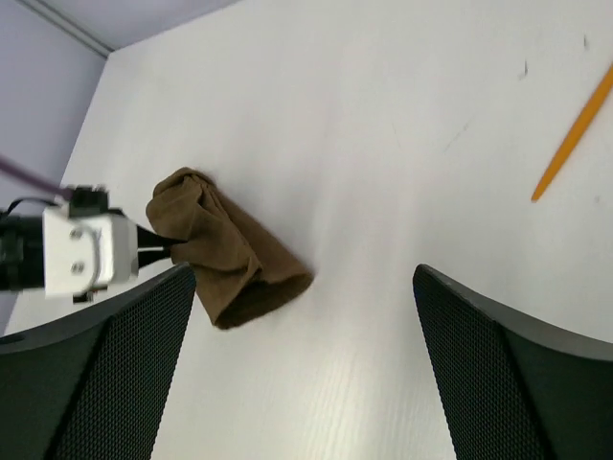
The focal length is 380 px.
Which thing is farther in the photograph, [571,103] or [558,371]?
[571,103]

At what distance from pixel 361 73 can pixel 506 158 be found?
0.570ft

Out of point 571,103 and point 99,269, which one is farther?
point 571,103

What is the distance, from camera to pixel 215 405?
1.205 feet

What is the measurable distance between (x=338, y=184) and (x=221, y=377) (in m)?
0.223

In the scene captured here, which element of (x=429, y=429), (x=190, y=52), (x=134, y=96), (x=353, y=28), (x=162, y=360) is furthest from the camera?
(x=134, y=96)

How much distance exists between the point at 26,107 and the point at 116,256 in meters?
0.710

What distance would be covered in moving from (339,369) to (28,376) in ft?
0.884

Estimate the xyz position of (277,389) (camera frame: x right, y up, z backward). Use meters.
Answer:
(-0.027, -0.143, -0.333)

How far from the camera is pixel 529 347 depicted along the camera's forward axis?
73 millimetres

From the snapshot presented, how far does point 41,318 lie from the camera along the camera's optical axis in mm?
619

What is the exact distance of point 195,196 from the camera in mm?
426

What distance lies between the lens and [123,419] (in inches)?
3.69

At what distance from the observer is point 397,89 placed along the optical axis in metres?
0.349

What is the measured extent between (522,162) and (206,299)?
294 millimetres

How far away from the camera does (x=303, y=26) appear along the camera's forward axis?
0.453m

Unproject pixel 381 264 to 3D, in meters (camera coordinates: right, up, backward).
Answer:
(0.061, -0.028, -0.310)

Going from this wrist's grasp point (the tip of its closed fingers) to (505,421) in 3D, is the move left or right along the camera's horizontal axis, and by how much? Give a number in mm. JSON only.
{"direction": "right", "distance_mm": 46}

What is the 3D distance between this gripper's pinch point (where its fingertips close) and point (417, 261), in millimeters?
170

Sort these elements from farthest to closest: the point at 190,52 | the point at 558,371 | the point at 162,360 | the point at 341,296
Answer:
the point at 190,52
the point at 341,296
the point at 162,360
the point at 558,371

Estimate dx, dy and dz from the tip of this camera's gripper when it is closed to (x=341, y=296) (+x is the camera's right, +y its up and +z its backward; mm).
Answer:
(32, -40, -173)

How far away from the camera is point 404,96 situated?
343 millimetres

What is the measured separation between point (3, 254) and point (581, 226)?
0.379 metres

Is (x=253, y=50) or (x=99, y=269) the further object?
(x=253, y=50)

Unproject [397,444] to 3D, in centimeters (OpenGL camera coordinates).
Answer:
(6.5, -15.4, -26.7)

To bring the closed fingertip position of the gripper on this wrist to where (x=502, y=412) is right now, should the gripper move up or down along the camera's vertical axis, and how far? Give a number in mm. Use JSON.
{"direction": "down", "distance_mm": 23}

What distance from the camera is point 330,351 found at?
31.5 cm
